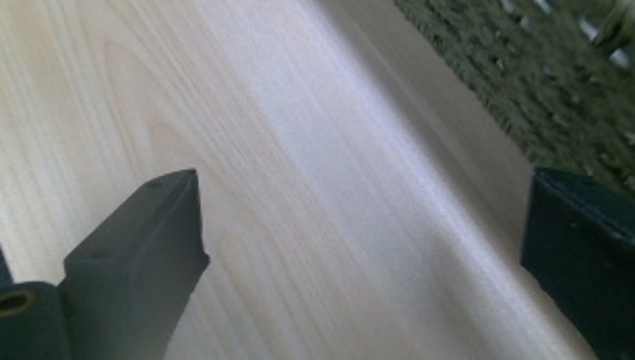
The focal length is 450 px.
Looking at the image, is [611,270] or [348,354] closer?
[611,270]

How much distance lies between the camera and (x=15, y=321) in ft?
0.201

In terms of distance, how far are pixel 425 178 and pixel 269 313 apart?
2.70 inches

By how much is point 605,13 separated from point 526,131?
0.054 m

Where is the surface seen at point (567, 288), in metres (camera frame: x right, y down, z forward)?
(0.046, 0.020, 0.083)

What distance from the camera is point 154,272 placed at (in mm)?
76

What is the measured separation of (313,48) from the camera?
6.63 inches

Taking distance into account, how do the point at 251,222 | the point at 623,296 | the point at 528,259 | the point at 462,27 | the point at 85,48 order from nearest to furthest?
the point at 623,296
the point at 528,259
the point at 462,27
the point at 251,222
the point at 85,48

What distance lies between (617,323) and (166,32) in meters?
0.173

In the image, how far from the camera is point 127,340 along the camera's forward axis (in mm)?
67

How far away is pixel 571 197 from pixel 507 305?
0.230 feet

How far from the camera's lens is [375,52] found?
16.4 centimetres

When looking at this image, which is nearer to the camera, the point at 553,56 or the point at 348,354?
the point at 553,56

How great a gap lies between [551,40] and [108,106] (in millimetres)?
153

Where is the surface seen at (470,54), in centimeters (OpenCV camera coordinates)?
(4.8, -3.9, 14.0)

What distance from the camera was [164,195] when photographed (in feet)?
0.290

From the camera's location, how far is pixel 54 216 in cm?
16.6

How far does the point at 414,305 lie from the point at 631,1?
0.100 metres

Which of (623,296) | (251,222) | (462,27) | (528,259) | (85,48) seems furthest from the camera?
(85,48)

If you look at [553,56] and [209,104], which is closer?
[553,56]

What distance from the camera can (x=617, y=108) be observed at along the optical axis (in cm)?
9.8

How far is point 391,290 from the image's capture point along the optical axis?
0.146m

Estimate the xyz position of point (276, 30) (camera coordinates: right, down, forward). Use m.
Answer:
(-0.016, -0.058, 0.172)
